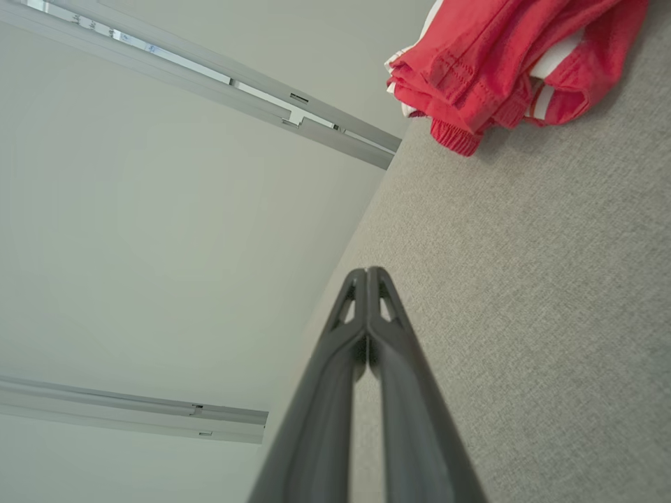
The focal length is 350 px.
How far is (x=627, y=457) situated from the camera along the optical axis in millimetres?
123

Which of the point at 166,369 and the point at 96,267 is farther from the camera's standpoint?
the point at 166,369

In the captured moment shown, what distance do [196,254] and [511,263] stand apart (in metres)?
0.798

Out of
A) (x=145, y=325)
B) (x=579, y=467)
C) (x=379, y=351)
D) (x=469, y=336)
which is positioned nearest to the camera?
(x=379, y=351)

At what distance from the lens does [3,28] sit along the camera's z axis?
56.2cm

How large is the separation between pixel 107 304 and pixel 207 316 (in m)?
0.245

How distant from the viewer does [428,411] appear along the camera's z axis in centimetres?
5.9

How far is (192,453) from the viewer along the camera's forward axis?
102.6cm

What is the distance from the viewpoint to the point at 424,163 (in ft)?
1.049

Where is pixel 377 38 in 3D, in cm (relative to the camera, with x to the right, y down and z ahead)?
(7.8, -39.2, 62.5)

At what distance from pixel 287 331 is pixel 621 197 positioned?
0.970 m

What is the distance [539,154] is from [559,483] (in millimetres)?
168

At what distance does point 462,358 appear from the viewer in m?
0.209

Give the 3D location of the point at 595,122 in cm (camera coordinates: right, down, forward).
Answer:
(13.2, -6.6, 16.6)

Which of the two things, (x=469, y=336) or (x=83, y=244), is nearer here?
(x=469, y=336)

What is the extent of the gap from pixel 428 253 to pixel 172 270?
77.5 centimetres

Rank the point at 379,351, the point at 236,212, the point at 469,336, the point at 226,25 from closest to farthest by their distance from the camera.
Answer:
1. the point at 379,351
2. the point at 469,336
3. the point at 226,25
4. the point at 236,212

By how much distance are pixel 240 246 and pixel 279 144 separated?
27.2cm

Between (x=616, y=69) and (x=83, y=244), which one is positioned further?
(x=83, y=244)

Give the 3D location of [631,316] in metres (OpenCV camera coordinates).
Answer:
(0.120, 0.027, 0.132)

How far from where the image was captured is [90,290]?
0.883 m

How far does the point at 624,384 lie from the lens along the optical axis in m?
0.129

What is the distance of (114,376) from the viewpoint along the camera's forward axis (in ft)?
3.500
